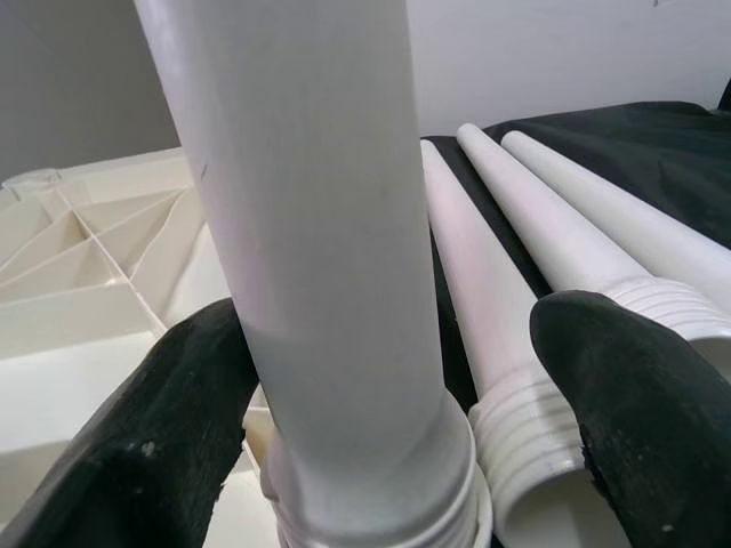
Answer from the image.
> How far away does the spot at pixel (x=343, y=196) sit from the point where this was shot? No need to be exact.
It's 7 centimetres away.
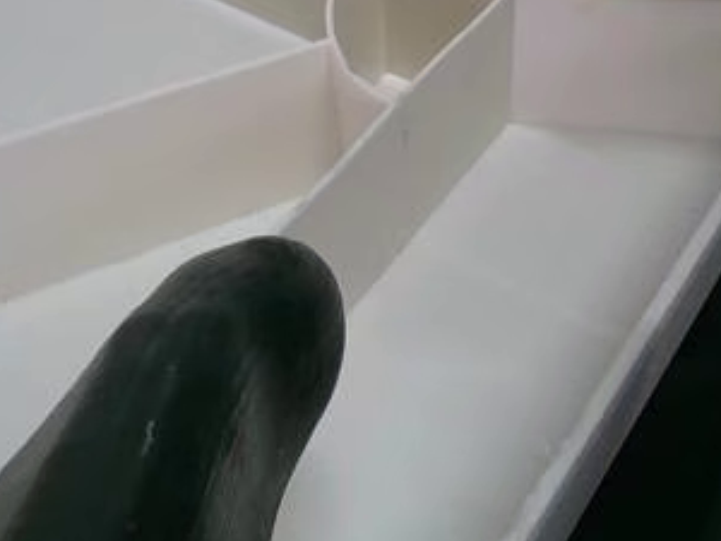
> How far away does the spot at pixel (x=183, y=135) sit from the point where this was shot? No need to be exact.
It's 16 centimetres away.
